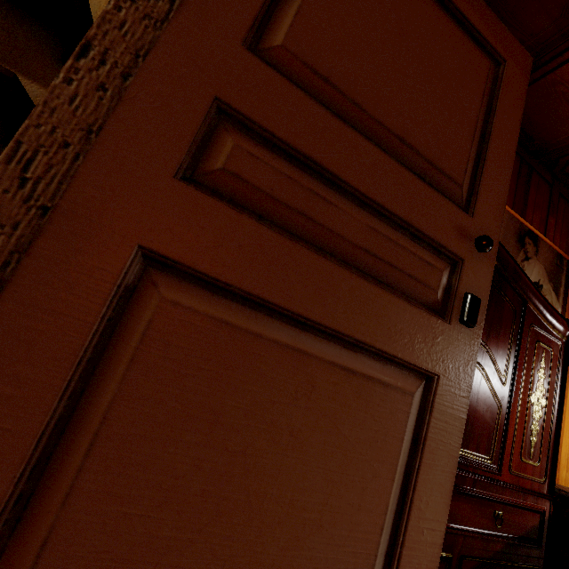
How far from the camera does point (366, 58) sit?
0.80 metres

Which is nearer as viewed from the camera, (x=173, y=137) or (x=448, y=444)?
(x=173, y=137)

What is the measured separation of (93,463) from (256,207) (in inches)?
22.2

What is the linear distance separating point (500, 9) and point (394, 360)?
2.22 m

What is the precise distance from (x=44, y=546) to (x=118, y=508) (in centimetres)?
10

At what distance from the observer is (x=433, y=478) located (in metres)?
0.76

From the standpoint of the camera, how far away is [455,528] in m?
1.00

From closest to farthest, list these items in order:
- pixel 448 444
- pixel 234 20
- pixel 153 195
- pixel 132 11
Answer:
pixel 153 195, pixel 132 11, pixel 234 20, pixel 448 444

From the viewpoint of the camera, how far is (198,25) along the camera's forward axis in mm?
614

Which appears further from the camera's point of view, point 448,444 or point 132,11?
point 448,444

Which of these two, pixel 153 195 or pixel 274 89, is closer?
pixel 153 195

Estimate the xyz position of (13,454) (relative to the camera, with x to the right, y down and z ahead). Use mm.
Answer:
(-416, 262, 437)

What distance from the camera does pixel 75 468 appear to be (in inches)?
18.4

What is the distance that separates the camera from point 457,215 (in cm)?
89

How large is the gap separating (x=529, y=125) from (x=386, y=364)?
2589 millimetres

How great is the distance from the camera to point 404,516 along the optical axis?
2.38 ft

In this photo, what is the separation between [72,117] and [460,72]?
1.16 m

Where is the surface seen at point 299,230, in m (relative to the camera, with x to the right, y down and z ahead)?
(0.04, -0.13, 0.68)

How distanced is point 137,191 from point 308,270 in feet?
1.27

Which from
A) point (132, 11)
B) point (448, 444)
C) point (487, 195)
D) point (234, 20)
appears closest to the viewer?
point (132, 11)

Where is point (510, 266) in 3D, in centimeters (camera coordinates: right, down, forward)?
(99, -8, 125)

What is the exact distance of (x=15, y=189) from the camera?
19.4 inches

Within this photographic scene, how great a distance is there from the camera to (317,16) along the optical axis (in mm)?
744
